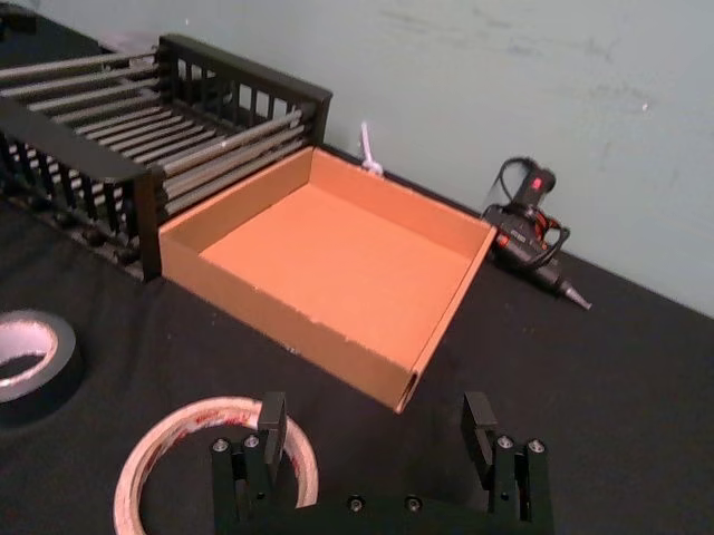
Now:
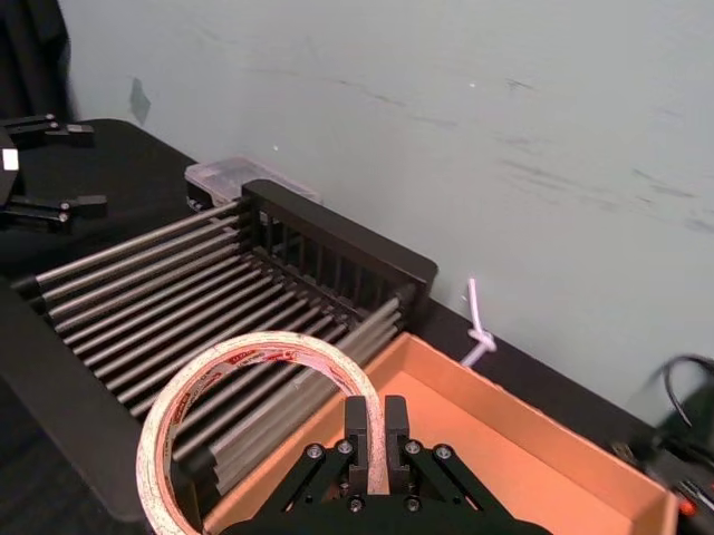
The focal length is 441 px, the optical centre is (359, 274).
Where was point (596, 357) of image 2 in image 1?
[456, 174]
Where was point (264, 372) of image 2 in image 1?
hidden
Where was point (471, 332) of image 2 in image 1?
[364, 163]
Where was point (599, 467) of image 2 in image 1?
[450, 224]
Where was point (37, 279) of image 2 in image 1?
out of view
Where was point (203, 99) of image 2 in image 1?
out of view
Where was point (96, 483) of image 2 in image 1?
[78, 166]
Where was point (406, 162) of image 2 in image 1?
[306, 21]
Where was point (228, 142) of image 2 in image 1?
[136, 19]
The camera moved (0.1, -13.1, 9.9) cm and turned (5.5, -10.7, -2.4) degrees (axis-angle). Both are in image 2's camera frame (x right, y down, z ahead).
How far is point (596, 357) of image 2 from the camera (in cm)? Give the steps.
In image 1: (456, 174)
Lens distortion: small
With the camera's turn undone = (456, 174) rotated by (-5.5, 10.7, 2.4) degrees = (548, 219)
Disparity in y = 219 − 357 = -138 px
Pixels from centre = 219 − 274 = -55 px
Depth = (focal length × move down − pixels from centre × move ahead) ÷ disparity = (441 × (-13.1) − (-55) × 9.9) ÷ (-138) = (-5777.1 − (-544.5)) ÷ (-138) = -5232.6 ÷ (-138) = 37.9 cm
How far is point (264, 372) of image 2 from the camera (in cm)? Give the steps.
In image 1: hidden, so can't triangulate
Depth by eye ≈ 34.5 cm
